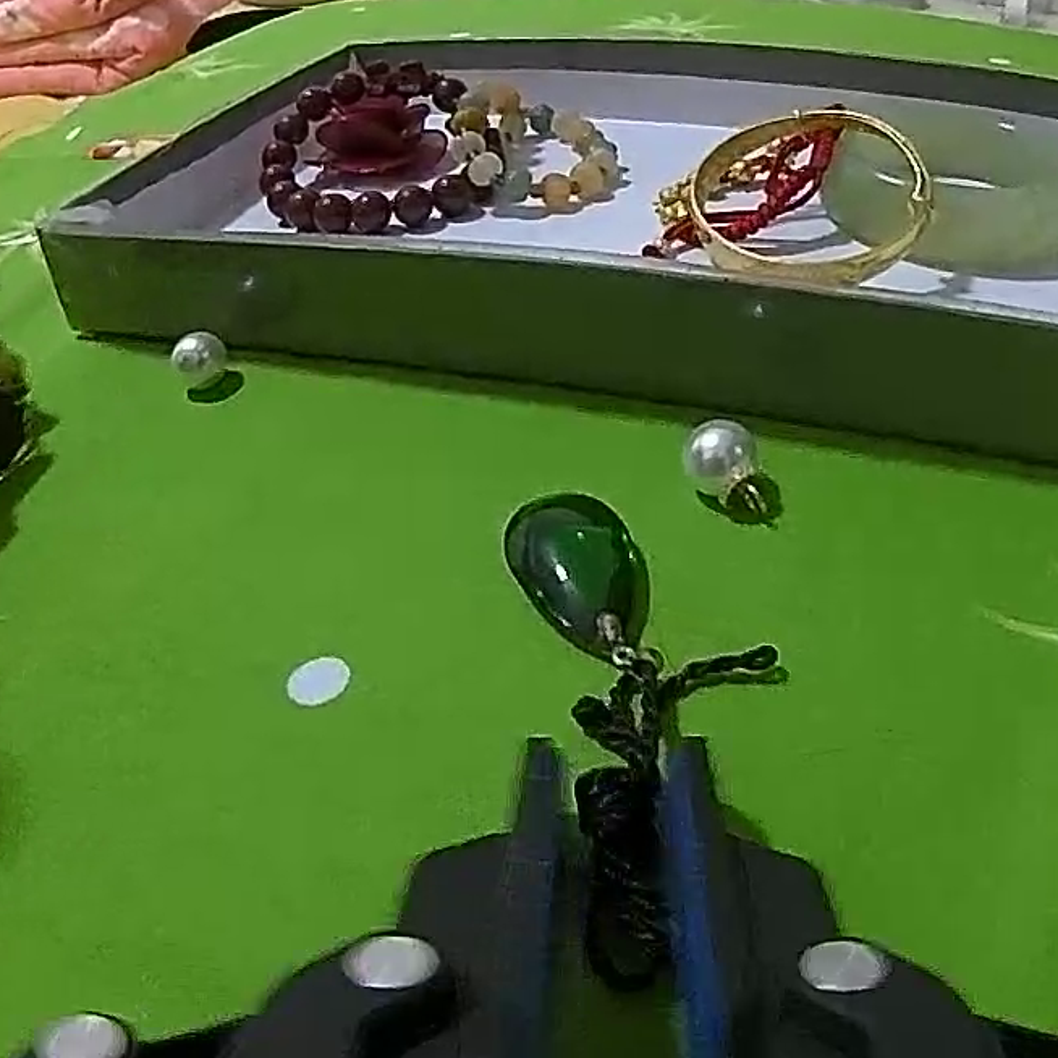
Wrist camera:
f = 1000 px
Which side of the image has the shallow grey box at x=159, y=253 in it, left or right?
left
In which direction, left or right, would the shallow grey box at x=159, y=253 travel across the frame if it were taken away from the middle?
left
